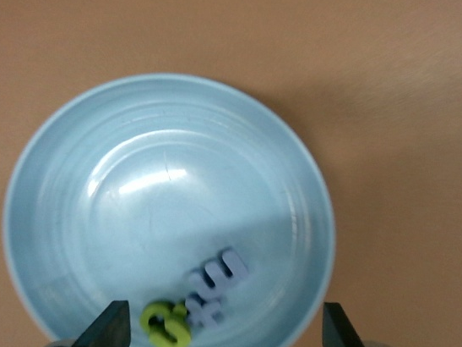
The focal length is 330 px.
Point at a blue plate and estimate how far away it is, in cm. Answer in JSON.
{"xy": [101, 184], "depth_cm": 21.3}
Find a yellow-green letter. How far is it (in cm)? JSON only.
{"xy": [166, 326], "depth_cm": 21.5}
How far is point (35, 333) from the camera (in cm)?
23.6
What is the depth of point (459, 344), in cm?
24.2
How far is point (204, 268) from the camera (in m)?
0.225
